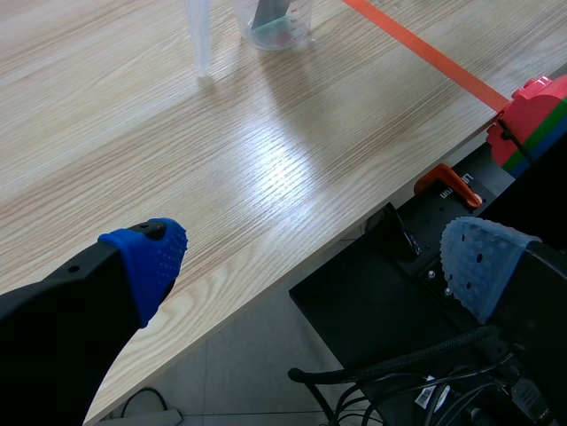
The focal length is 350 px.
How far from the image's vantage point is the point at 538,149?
0.299m

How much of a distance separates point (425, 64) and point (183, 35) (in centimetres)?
26.0

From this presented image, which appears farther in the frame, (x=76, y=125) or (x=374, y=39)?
(x=374, y=39)

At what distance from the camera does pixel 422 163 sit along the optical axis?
29.7 cm

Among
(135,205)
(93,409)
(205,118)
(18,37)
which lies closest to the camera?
(93,409)

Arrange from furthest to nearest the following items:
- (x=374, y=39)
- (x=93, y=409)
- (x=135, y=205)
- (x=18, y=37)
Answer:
(x=18, y=37) → (x=374, y=39) → (x=135, y=205) → (x=93, y=409)

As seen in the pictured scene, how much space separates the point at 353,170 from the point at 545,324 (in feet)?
0.751

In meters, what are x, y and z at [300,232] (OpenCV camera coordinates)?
(0.012, 0.009, 0.277)

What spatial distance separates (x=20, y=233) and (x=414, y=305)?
44.4cm

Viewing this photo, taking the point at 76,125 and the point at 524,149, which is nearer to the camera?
the point at 524,149

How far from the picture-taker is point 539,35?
355mm

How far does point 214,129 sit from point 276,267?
14.7 centimetres

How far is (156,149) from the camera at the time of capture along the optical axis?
0.317 m

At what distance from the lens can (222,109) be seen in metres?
0.333

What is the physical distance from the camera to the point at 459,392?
1.346 ft

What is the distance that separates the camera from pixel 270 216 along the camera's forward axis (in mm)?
284

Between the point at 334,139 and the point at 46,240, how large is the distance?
258 mm

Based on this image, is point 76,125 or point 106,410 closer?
point 106,410

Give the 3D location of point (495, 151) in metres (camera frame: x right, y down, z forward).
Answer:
(0.202, -0.066, 0.333)

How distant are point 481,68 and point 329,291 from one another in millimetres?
321

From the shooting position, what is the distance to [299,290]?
0.499 m

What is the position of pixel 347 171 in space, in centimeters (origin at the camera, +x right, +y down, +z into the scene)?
(5.3, -4.1, 29.8)

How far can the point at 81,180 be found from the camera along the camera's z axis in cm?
30.7
